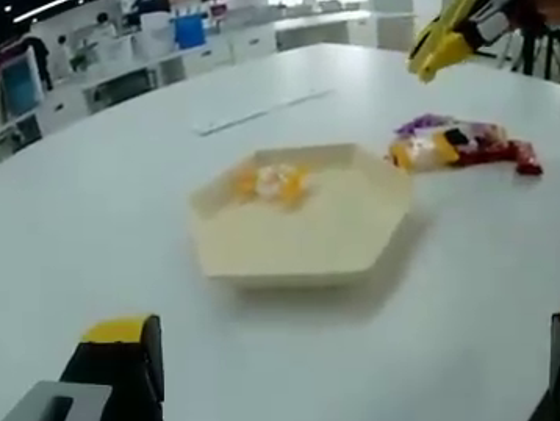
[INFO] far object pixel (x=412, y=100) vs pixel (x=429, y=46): pixel (x=412, y=100)
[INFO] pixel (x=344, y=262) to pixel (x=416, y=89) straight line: 49.8 cm
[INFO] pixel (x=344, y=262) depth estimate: 25.9 cm
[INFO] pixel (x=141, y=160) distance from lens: 52.9 cm
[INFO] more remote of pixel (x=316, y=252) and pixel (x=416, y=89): pixel (x=416, y=89)
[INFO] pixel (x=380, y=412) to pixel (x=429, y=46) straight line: 34.5 cm
